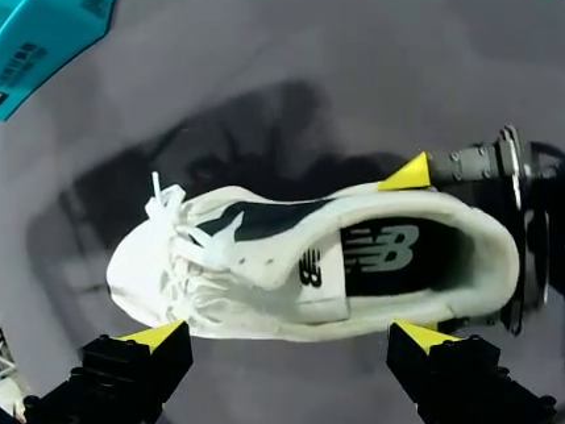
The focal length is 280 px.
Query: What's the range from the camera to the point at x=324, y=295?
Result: about 130 mm
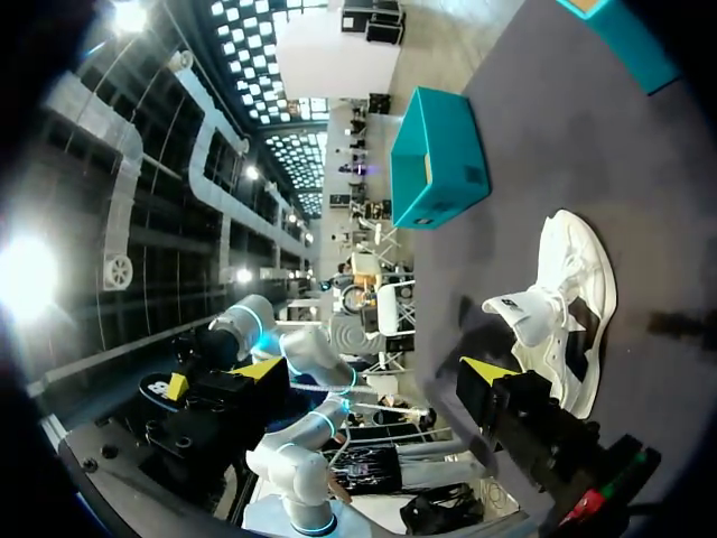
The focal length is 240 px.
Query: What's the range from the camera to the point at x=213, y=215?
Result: about 5020 mm
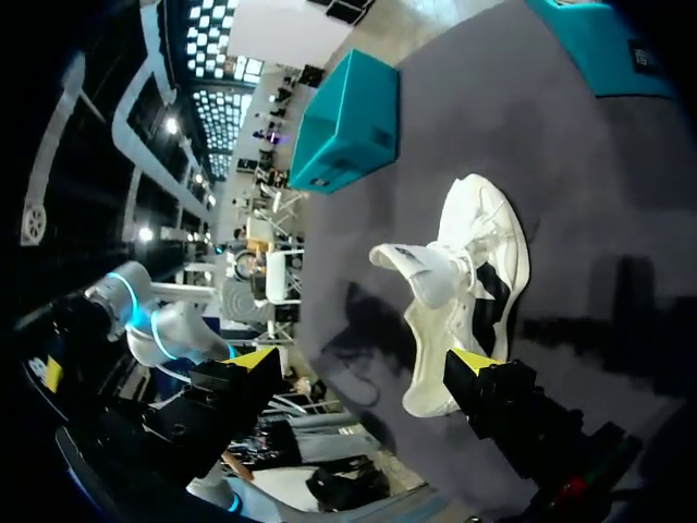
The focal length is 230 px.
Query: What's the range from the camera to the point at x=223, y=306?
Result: about 2653 mm
